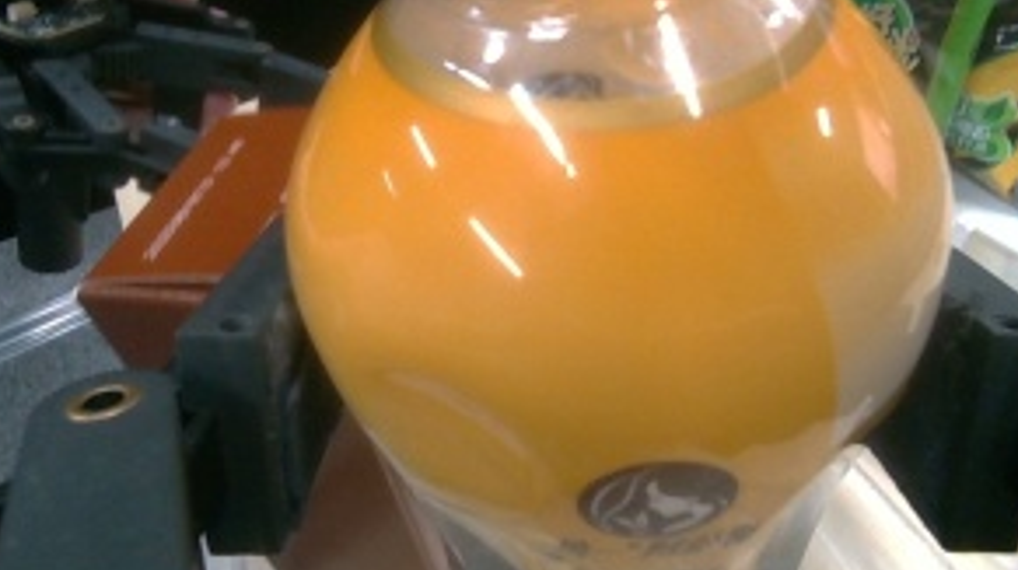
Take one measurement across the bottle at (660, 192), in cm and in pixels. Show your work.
Actual size ≈ 6.2 cm
Edge pixels: (288, 192), (949, 192)
Apparent size = 949 − 288 = 661 px
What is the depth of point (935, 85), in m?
0.331
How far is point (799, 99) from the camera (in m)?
0.061
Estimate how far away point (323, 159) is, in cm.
7.0
